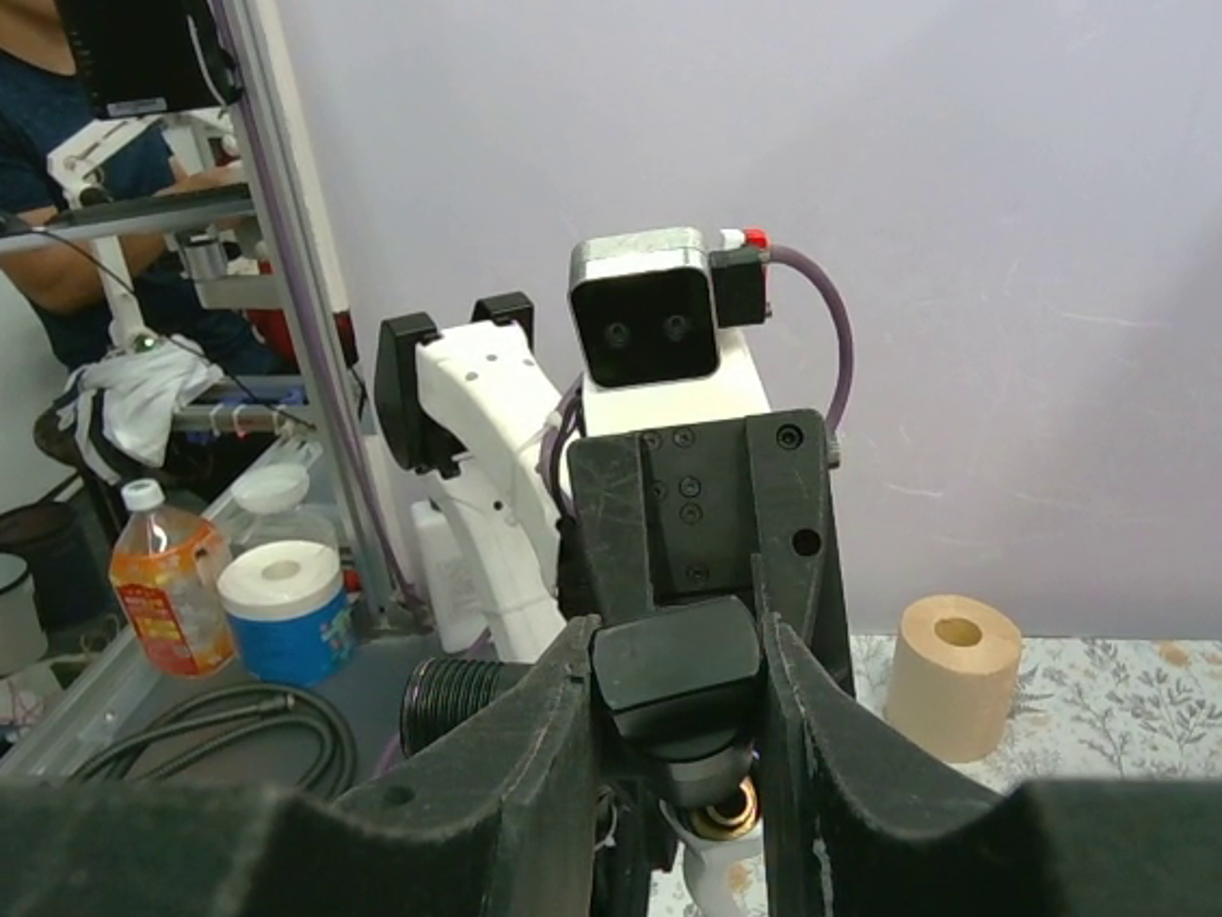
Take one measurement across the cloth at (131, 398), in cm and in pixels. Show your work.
Actual span ≈ 23.1 cm
Edges: (86, 465), (170, 341)
Span in the image = √((170 − 86)² + (465 − 341)²) = 150 px
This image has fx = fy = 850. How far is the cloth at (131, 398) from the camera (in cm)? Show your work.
Distance from the camera = focal length × actual span / span in the image = 850 × 23.1 / 150 = 130.9 cm
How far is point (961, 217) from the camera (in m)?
0.725
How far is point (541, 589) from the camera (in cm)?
58.5
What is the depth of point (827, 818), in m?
0.065
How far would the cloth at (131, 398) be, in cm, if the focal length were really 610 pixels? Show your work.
Distance from the camera = focal length × actual span / span in the image = 610 × 23.1 / 150 = 93.9 cm
